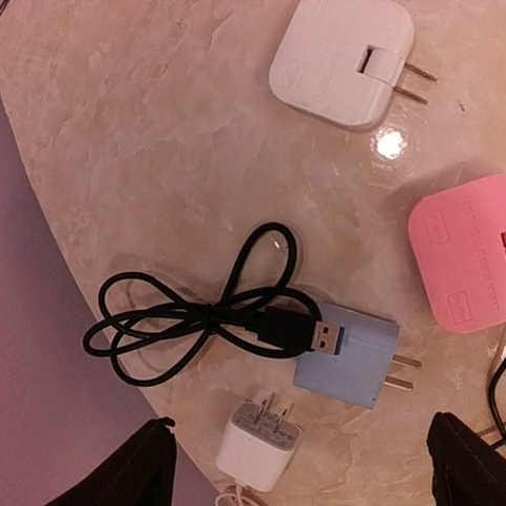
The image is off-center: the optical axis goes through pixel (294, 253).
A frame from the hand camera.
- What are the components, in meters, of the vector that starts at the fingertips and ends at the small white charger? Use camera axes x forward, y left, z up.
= (0.094, 0.020, -0.055)
